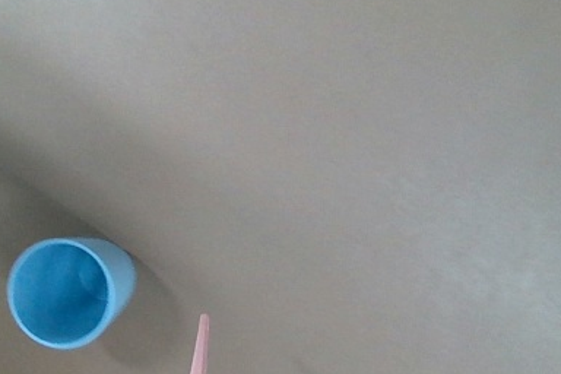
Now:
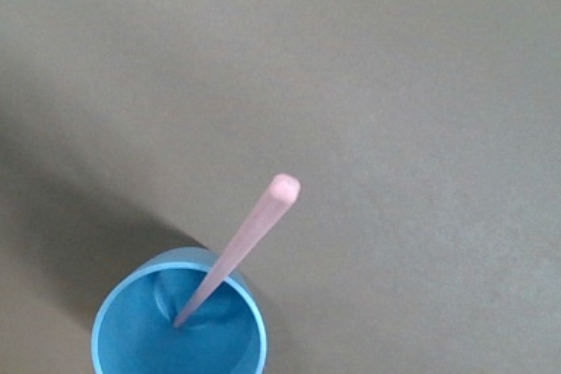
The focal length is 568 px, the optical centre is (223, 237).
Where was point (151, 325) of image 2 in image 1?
[72, 294]
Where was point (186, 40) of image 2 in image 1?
[94, 99]
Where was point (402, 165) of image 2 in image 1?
[245, 178]
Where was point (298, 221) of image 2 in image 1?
[175, 220]
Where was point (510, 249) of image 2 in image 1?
[330, 236]
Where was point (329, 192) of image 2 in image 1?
[195, 199]
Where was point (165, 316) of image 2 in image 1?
[87, 290]
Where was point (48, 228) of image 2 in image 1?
[8, 230]
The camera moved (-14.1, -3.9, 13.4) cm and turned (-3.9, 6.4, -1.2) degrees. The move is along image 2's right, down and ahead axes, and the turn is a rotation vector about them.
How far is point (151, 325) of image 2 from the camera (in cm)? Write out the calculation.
In image 1: (72, 294)
Lens distortion: small
With the camera's turn undone = (72, 294) rotated by (3.9, -6.4, 1.2) degrees = (2, 253)
Shift in x = 2 - 151 = -149 px
Pixels from centre = 2 - 223 = -221 px
Depth = (focal length * move right - pixels from centre * move ahead) / shift = (568 * (-14.1) - (-221) * 13.4) / (-149) = (-8008.8 - (-2961.4)) / (-149) = -5047.4 / (-149) = 33.9 cm
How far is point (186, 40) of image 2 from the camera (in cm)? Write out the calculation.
In image 1: (94, 99)
Lens distortion: small
With the camera's turn undone = (94, 99) rotated by (3.9, -6.4, 1.2) degrees = (25, 48)
Shift in x = 25 - 186 = -161 px
Pixels from centre = 25 - 223 = -198 px
Depth = (focal length * move right - pixels from centre * move ahead) / shift = (568 * (-14.1) - (-198) * 13.4) / (-161) = (-8008.8 - (-2653.2)) / (-161) = -5355.6 / (-161) = 33.3 cm
